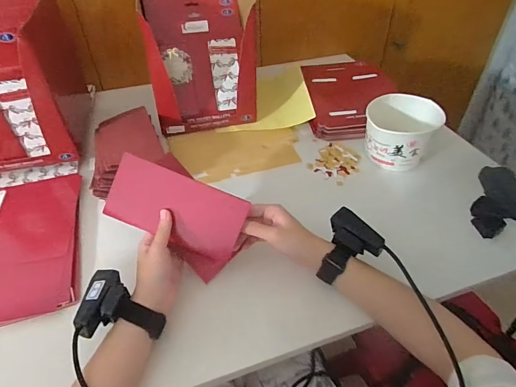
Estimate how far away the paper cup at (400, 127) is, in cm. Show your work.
Endpoints: (366, 125), (445, 125)
Real size ≈ 14.2 cm
Size in the image = 445 − 366 = 79 px
Focal length ≈ 350 px
Distance from the camera = focal length × real size ÷ size in the image = 350 × 14.2 ÷ 79 = 62.9 cm
